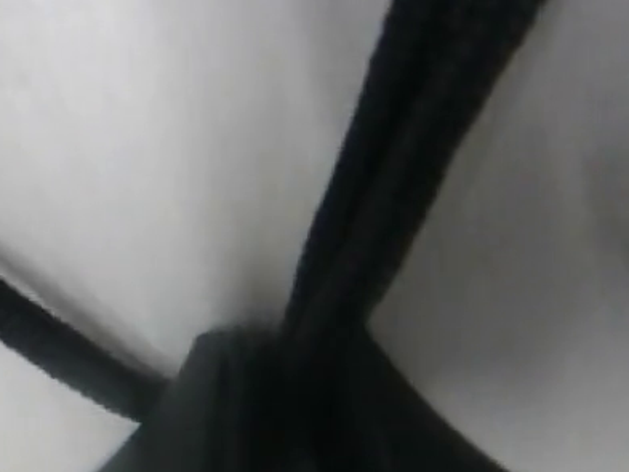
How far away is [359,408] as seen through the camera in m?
0.092

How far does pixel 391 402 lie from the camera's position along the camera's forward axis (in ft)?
0.305

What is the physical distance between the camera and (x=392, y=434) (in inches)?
3.37

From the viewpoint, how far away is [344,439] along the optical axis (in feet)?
0.313

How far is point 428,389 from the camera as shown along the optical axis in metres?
0.146

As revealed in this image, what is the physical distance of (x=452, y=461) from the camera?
8.0cm

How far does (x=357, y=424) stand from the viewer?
0.090 m
